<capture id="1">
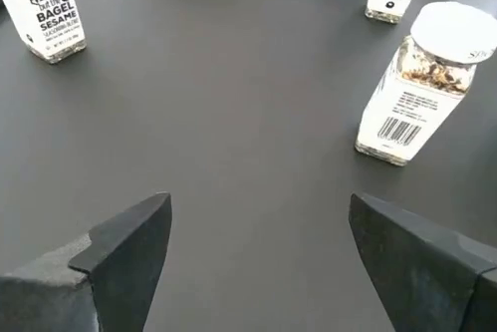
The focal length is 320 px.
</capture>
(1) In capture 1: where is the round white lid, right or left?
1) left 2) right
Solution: 2) right
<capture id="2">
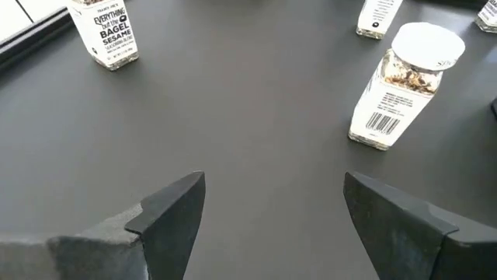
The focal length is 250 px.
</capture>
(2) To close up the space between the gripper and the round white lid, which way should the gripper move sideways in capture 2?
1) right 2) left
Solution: 1) right
